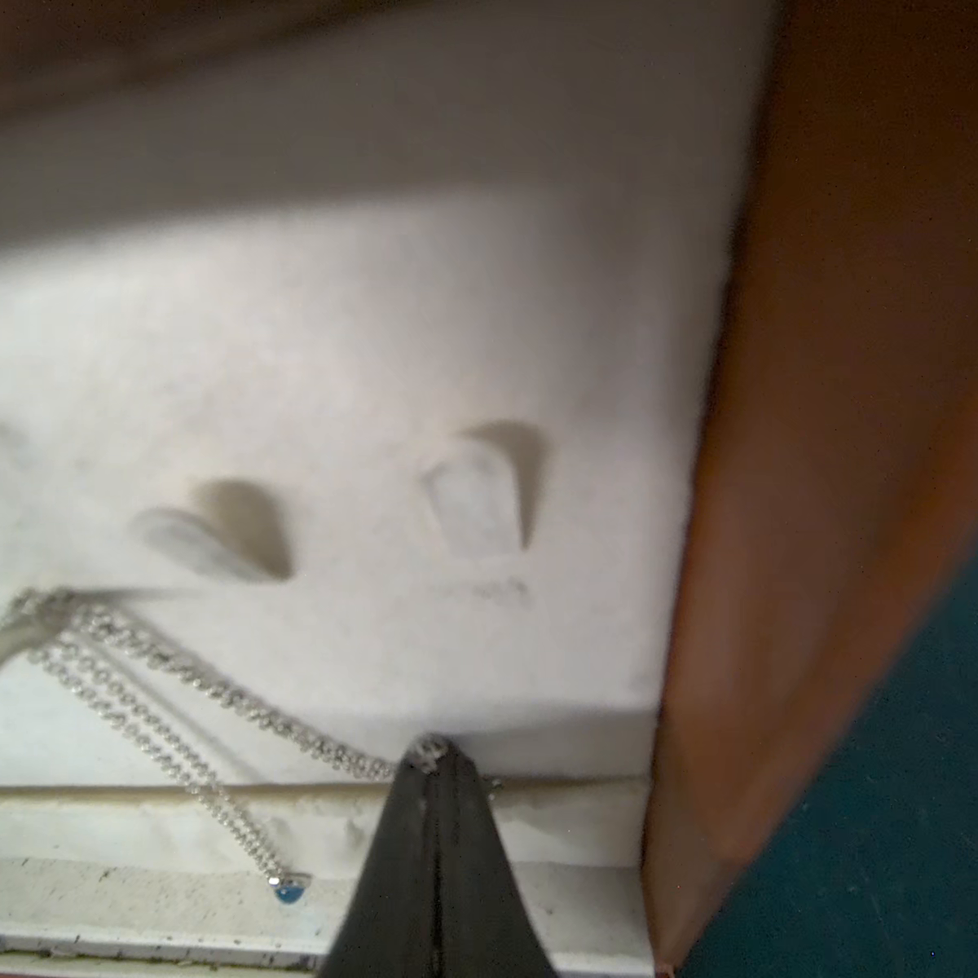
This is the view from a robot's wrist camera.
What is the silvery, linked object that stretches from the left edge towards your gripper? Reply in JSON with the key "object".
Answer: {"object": "chain necklace"}
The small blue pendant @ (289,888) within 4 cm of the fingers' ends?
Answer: no
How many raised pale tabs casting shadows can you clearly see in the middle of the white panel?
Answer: Two raised tabs
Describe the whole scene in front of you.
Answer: Your dark, tapered gripper is at a silver chain necklace, which is looped over a pale peg at the left and has a small blue pendant hanging from it. Behind it is an off-white panel with raised tabs, bordered on the right by reddish-brown wood. A dark teal surface shows beyond the wood at the lower right.
